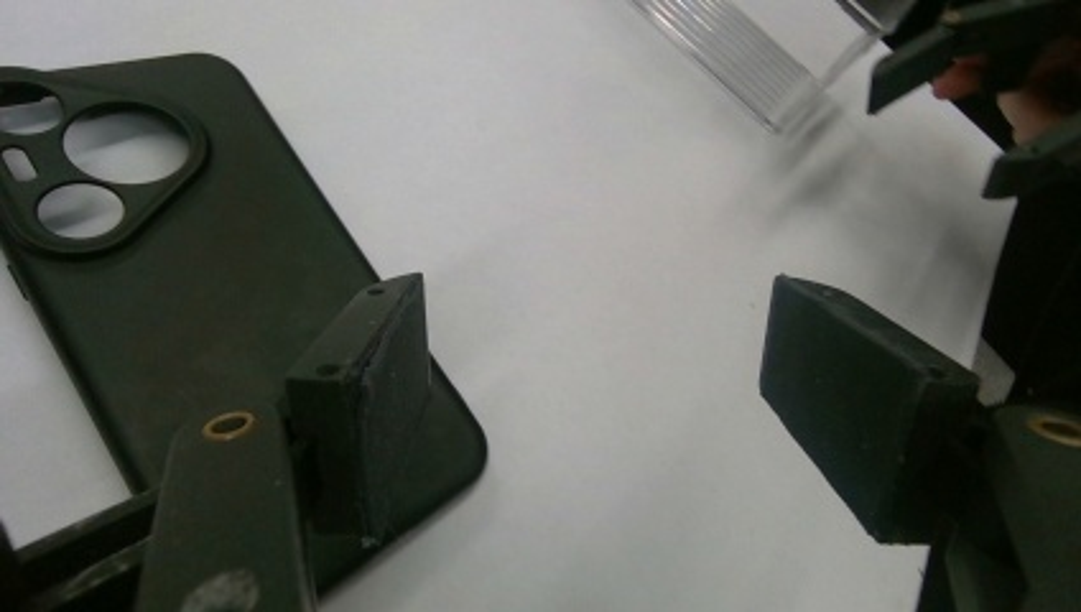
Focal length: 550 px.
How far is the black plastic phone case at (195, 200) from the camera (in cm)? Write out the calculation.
Real size: about 7.8 cm
Endpoints: (35, 305), (284, 142)
Size in the image = sqrt((284 - 35)^2 + (305 - 142)^2) = 298 px
Distance from the camera = focal length * real size / size in the image = 550 * 7.8 / 298 = 14.4 cm
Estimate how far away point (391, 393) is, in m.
0.082
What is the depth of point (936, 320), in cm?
29.6
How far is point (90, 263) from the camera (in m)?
0.138
